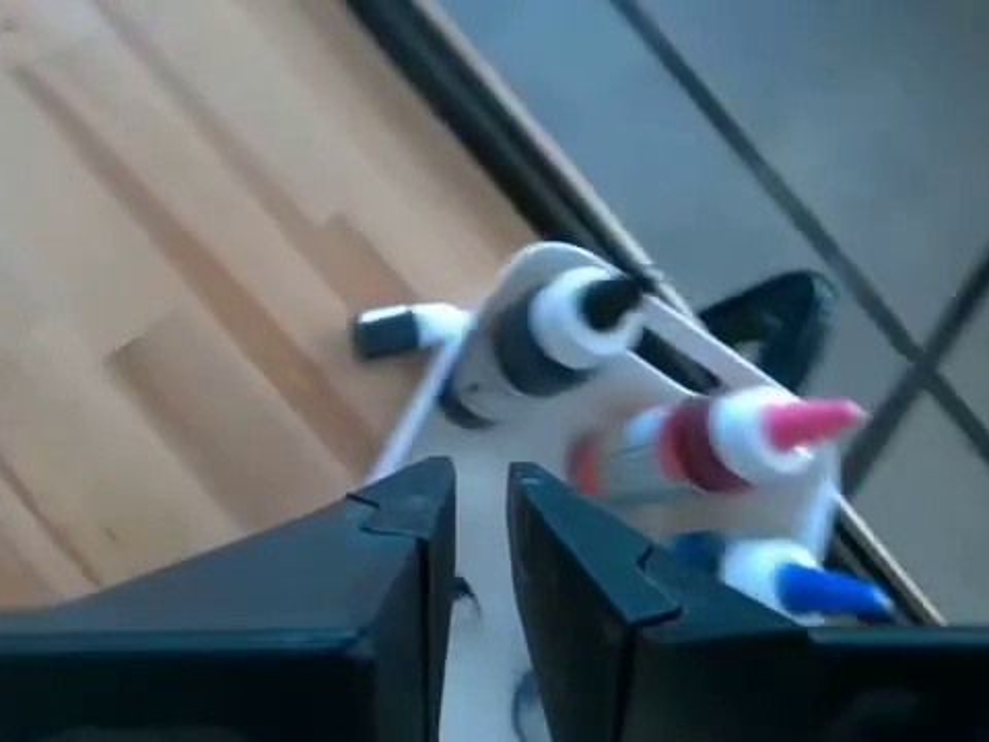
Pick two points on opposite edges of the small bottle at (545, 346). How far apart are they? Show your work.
Actual size ~ 3.2 cm
Endpoints: (519, 298), (568, 389)
Size in pixels = sqrt((568 - 519)**2 + (389 - 298)**2) = 103 px
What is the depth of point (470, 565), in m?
0.26
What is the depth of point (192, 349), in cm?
24.9
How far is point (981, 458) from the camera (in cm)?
160.0
